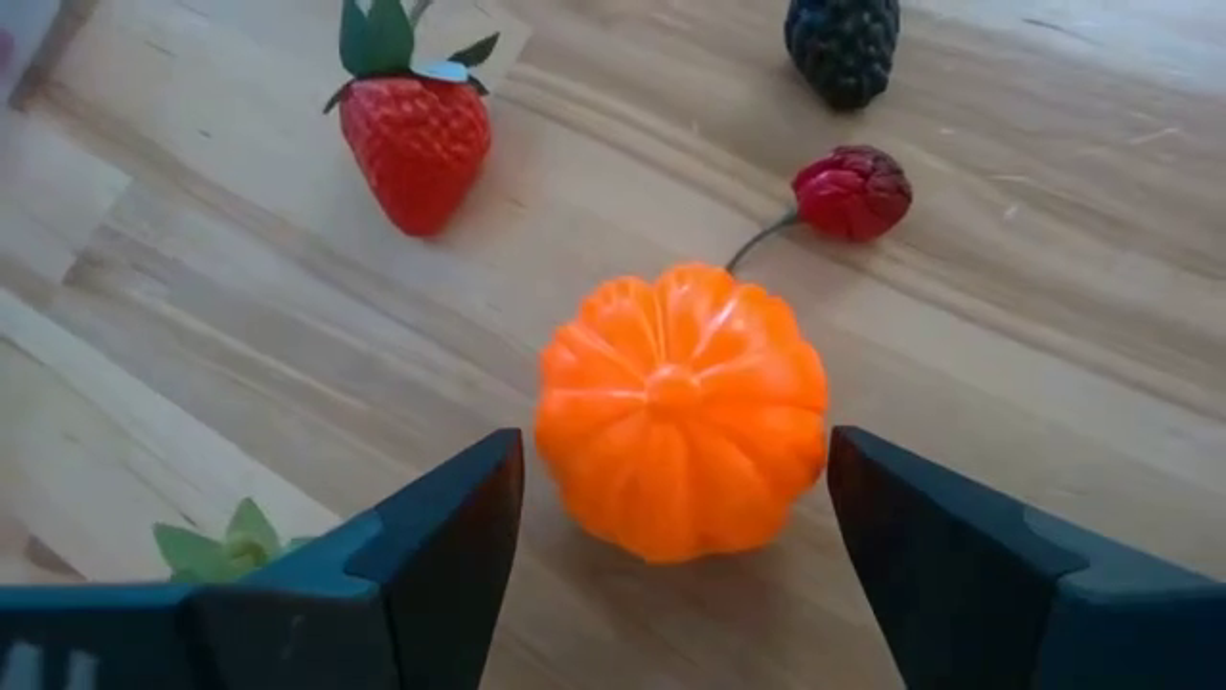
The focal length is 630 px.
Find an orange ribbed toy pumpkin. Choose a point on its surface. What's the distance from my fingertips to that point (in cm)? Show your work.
Where the fingertips would meet: pixel (685, 455), depth ≈ 10.9 cm
Orange ribbed toy pumpkin: pixel (682, 386), depth ≈ 9.5 cm
Ahead = object depth - fingertip depth = 9.5 - 10.9 = -1.4 cm
Right of the fingertips ≈ -0.2 cm
Down from the fingertips ≈ -1.3 cm
Straight-line distance = √(ahead² + right² + down²) = √((-1.4)² + (-0.2)² + (-1.3)²) = 1.9 cm
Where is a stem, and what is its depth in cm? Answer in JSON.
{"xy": [790, 219], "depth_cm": 13.5}
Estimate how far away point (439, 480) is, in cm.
8.4
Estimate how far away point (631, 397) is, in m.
0.095
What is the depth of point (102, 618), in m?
0.036
